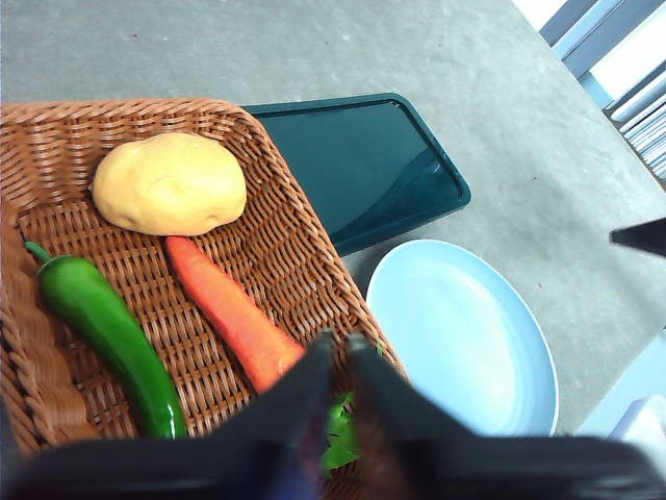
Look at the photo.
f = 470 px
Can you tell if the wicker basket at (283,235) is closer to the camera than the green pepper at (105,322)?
no
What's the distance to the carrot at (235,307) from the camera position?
29 centimetres
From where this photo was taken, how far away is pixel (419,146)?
55 centimetres
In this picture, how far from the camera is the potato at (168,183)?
28 centimetres
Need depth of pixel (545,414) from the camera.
40 centimetres
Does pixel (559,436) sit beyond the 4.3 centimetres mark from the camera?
yes
